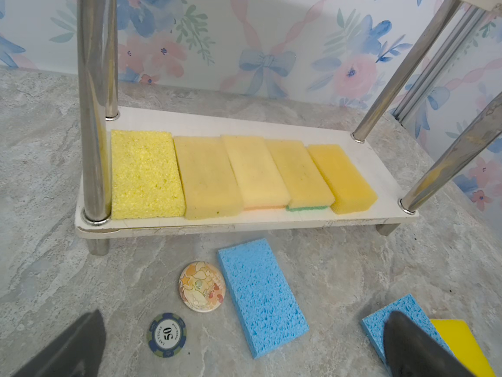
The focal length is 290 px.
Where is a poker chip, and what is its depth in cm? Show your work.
Position in the image: (167, 329)
Edges: (149, 329), (185, 341)
Apparent size = sqrt((185 - 149)**2 + (341 - 329)**2) = 38 px
Real size ~ 3.9 cm
Depth = focal length * real size / apparent size = 290 * 3.9 / 38 = 29.8 cm
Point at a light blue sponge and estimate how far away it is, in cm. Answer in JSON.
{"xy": [271, 317], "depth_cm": 34.4}
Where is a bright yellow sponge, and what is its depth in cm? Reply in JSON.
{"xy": [146, 190], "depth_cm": 32.4}
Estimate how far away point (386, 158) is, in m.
0.705
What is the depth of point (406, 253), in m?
0.505
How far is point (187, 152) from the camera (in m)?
0.380
